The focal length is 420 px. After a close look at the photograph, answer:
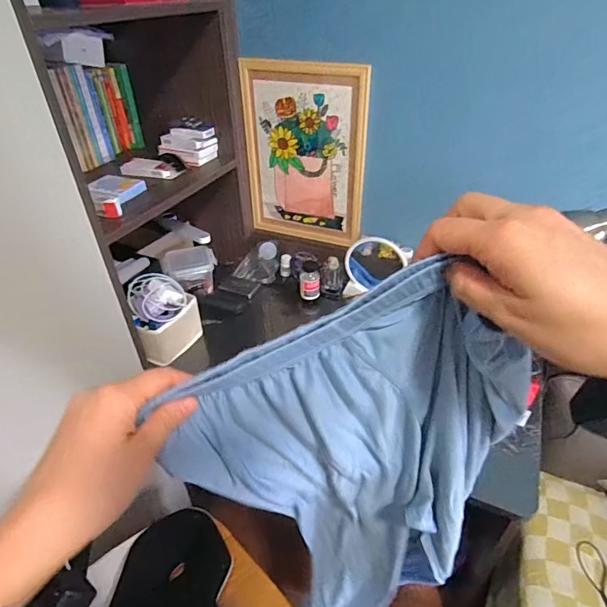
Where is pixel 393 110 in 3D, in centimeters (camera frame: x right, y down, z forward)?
(23.0, -49.5, 108.6)

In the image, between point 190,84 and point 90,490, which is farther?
point 190,84

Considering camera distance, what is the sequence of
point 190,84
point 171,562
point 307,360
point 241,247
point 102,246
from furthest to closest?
1. point 241,247
2. point 190,84
3. point 171,562
4. point 102,246
5. point 307,360

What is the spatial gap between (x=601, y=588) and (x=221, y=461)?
3.157 feet

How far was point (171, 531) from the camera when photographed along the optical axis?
1.040 metres

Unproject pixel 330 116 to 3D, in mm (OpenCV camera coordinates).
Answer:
(66, -454, 1028)

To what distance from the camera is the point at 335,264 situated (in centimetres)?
117.9

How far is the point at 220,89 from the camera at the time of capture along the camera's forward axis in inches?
42.18

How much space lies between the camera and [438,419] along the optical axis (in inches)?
13.49

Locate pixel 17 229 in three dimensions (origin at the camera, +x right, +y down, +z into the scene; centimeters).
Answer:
(-47.7, -12.2, 70.6)

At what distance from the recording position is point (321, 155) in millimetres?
1097

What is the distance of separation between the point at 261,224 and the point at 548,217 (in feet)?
3.719

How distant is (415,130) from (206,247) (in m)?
0.657

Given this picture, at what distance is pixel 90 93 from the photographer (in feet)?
3.439

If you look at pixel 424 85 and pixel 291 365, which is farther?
pixel 424 85

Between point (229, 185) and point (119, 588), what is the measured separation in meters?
1.042

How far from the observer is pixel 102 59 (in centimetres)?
111.8

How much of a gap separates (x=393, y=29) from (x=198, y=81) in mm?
498

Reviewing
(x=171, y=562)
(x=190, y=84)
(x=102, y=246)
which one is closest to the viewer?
(x=102, y=246)

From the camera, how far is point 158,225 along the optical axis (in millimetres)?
1253

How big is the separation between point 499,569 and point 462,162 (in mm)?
1011

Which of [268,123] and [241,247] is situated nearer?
[268,123]

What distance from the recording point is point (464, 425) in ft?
1.129
